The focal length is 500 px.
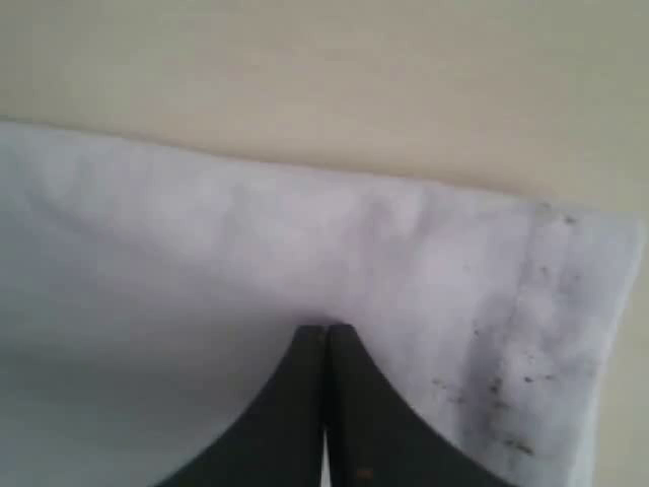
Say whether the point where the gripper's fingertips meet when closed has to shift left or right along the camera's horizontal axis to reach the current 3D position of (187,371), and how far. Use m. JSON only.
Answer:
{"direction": "left", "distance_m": 0.034}

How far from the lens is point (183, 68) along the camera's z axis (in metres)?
0.145

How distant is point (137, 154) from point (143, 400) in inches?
2.57

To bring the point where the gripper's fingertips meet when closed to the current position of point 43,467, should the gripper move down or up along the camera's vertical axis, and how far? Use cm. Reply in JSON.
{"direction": "down", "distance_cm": 3.0}

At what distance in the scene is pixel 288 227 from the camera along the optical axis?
12.9 centimetres

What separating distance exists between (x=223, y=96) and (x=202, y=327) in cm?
6.5

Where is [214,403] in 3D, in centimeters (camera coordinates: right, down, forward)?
(-2.7, 4.5, 12.7)

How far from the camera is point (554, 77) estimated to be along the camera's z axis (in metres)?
0.133

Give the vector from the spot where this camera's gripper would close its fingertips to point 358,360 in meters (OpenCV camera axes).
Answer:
(0.007, -0.006, -0.024)

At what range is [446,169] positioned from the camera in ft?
0.438

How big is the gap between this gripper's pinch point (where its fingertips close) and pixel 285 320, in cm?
1.4

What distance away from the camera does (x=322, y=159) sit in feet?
0.455

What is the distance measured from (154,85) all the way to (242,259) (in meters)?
0.059

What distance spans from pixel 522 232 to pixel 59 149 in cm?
12.6

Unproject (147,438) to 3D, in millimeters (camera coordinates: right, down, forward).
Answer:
(-44, 54, 128)

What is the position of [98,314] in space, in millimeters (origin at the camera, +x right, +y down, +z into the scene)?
(-60, 24, 134)

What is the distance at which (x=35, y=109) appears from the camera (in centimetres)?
14.9

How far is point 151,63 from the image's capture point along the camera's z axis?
14.6 cm

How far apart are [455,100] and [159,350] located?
10.3 centimetres

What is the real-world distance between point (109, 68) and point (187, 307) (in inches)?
2.94

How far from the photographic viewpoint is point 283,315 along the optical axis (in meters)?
0.129

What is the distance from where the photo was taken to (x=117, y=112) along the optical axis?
146mm
